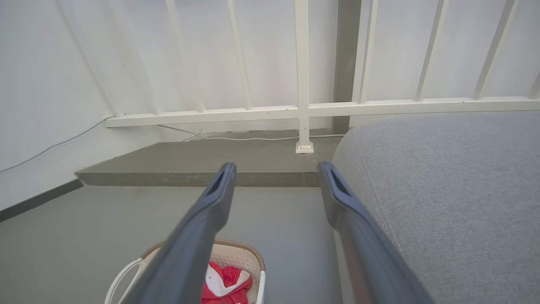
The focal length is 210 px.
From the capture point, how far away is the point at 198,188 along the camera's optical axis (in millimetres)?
825

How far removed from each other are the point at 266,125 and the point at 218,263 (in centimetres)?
70.0

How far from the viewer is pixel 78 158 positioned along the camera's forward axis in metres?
0.878

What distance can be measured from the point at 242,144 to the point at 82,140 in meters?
0.685

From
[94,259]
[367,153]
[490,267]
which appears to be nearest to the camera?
[490,267]

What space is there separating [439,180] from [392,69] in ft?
2.435

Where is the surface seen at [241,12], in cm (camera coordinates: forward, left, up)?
(81.8, 11.5, 55.7)

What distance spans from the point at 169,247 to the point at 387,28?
98.5 centimetres

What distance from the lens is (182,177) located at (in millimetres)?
827

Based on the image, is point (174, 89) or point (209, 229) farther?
point (174, 89)

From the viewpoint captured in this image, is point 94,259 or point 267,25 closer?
point 94,259

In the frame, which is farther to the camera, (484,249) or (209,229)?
(484,249)

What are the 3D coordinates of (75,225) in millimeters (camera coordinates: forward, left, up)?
(731, 716, -272)

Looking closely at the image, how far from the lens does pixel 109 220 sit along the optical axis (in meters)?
0.740

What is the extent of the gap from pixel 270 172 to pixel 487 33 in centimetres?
96.9

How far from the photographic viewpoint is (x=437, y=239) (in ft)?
0.707

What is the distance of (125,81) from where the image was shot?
2.862 ft

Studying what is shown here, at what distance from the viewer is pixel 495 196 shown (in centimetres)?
22.7

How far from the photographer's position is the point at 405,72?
84.2 centimetres

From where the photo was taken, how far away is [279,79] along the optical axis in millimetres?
948

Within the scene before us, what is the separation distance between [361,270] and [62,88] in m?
1.107

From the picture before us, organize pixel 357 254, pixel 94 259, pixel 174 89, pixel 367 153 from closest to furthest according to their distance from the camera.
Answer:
pixel 357 254
pixel 367 153
pixel 94 259
pixel 174 89

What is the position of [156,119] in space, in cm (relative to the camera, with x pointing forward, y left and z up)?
(84.7, 46.6, 13.3)
